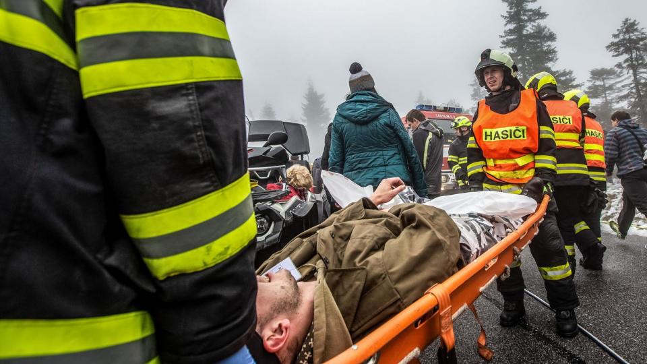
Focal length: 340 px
1. From the firefighter in dark jacket at (526, 172), how far is the firefighter trousers at (546, 267)?
62 cm
2. From point (28, 302), how far is point (200, 225)?
39 cm
3. From point (530, 154), how far is point (9, 134)?
257 cm
4. Checking: how far is the firefighter trousers at (546, 267) from my camera right now?
217 cm
5. depth from camera for the firefighter in dark jacket at (526, 172)
228 cm
6. Work out how far point (9, 134) is from the camera's viewpoint.
75 cm
